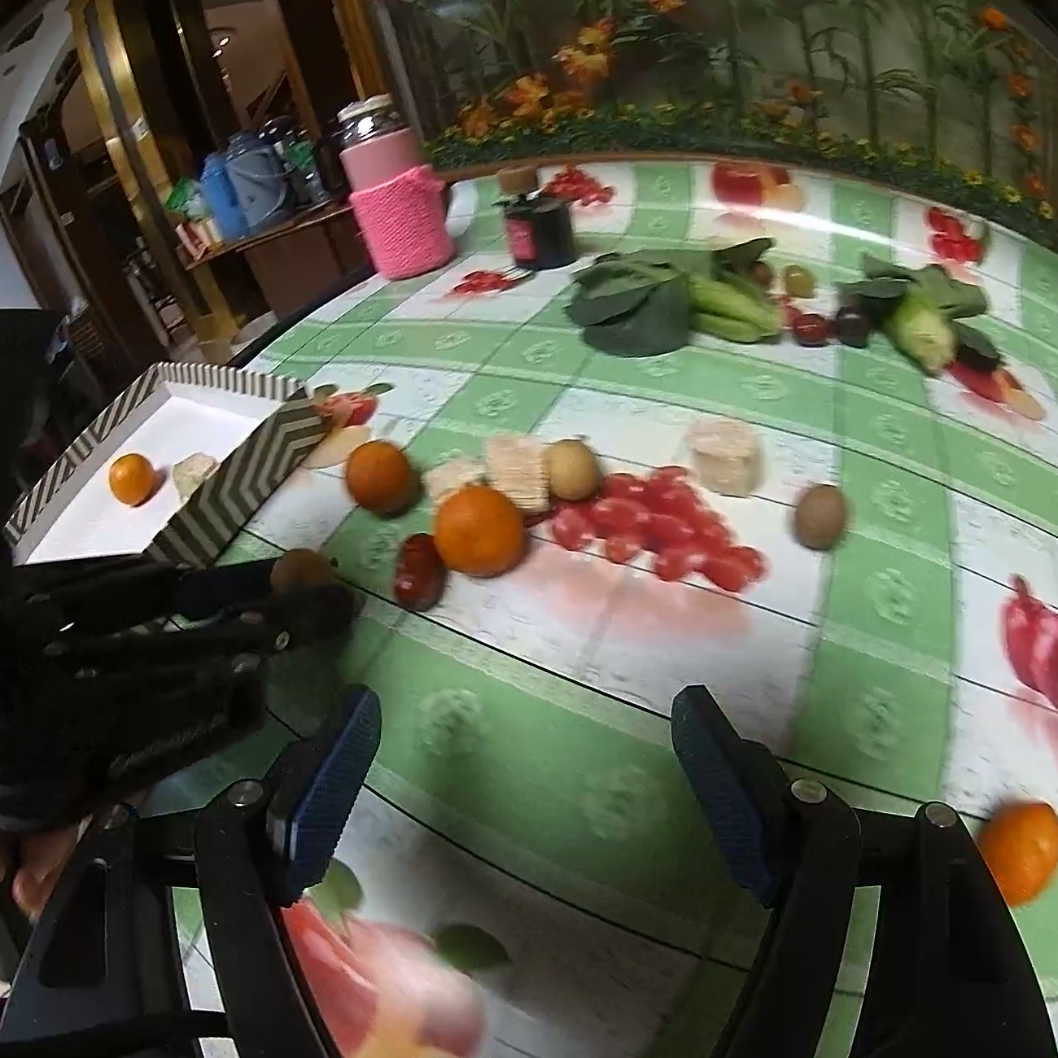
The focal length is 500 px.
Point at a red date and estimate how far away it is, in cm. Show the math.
Location: (418, 574)
Edge pixels: (417, 611), (425, 534)
Apparent size = √((425 − 417)² + (611 − 534)²) = 77 px
Real size ≈ 2.7 cm
Depth = focal length × real size ÷ apparent size = 500 × 2.7 ÷ 77 = 17.5 cm
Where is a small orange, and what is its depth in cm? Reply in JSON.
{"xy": [133, 479], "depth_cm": 24.2}
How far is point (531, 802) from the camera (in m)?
0.129
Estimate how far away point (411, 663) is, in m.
0.164
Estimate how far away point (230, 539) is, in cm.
22.4
